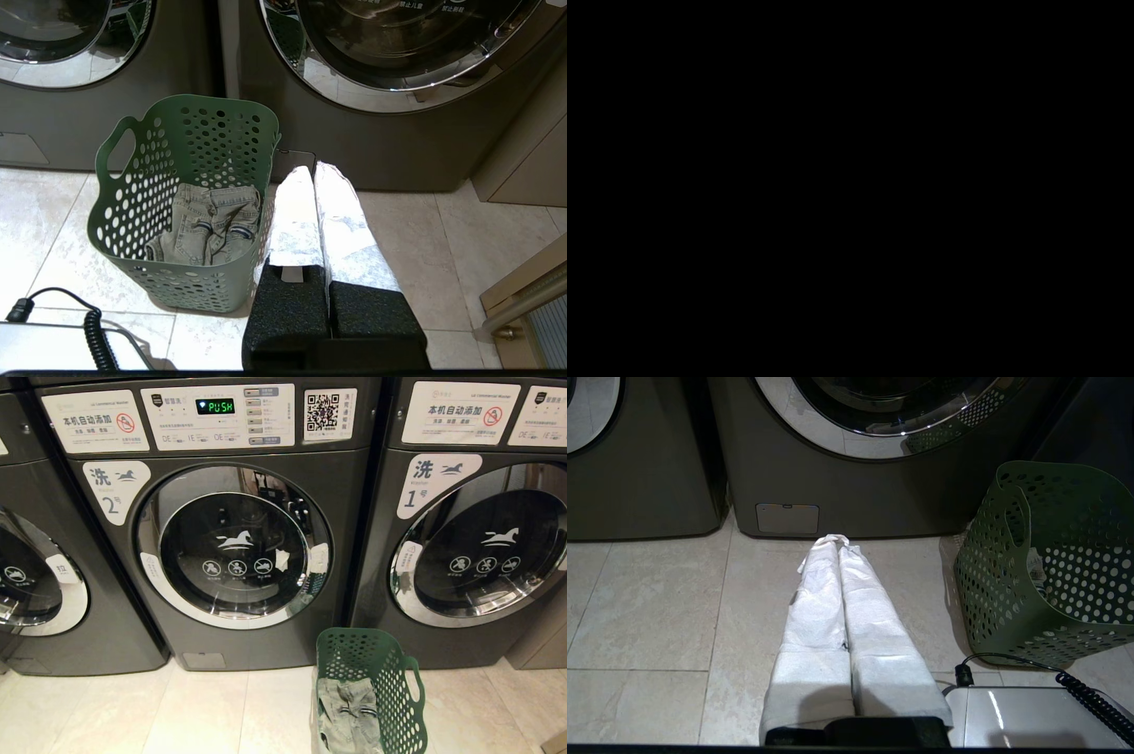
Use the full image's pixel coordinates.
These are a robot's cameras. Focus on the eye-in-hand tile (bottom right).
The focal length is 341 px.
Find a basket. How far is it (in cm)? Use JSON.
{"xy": [1047, 566], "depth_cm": 84.6}
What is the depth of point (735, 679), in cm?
74.6
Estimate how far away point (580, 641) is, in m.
0.784
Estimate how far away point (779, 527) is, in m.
0.913
